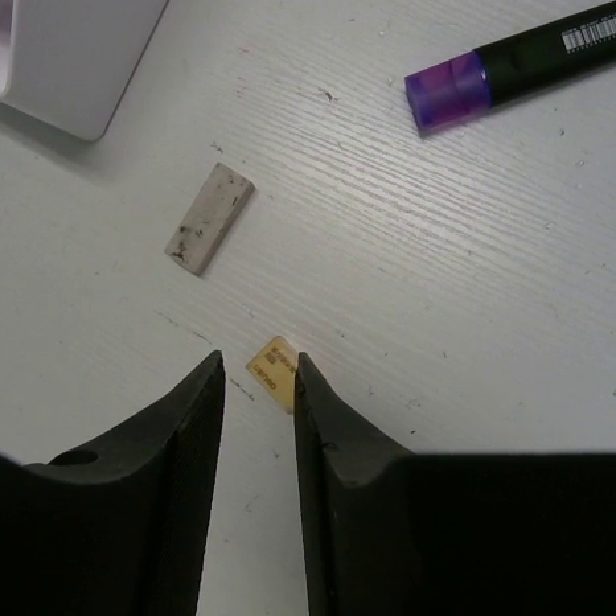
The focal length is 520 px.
Q: how long is the thing, the tiny tan block at x=217, y=206
Use cm.
A: 5.4 cm.
Q: I need the width of the tiny tan block at x=217, y=206. Use cm.
A: 2.2 cm.
Q: How far does the tiny tan block at x=217, y=206 sit from the purple-black marker at x=539, y=57? Use cm.
A: 16.0 cm.
